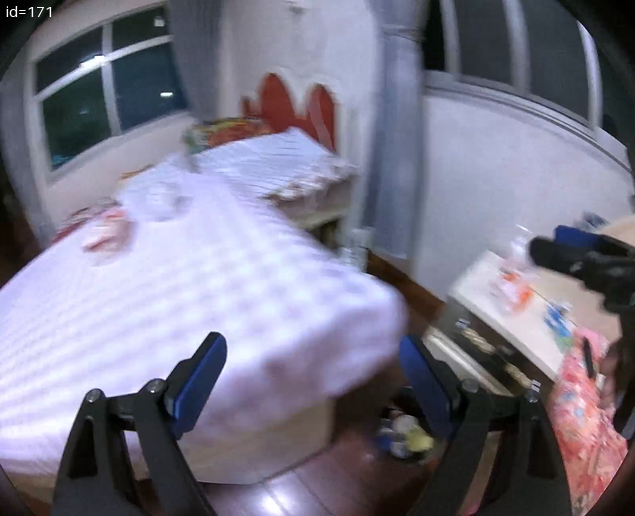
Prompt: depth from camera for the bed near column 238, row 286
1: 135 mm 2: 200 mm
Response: 2

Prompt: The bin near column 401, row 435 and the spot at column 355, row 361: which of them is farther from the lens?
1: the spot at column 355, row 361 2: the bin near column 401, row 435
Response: 2

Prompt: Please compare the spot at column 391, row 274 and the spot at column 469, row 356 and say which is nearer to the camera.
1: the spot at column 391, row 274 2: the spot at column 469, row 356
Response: 2

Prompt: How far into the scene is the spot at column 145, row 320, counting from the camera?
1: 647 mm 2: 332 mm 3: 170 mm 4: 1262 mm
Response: 3

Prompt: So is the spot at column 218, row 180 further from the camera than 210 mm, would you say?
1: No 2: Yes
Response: 2

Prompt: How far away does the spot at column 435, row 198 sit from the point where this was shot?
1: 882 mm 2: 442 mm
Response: 1

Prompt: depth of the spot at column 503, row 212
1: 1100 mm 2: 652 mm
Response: 2

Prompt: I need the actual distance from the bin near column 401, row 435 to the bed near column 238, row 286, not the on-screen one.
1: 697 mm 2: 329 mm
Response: 1

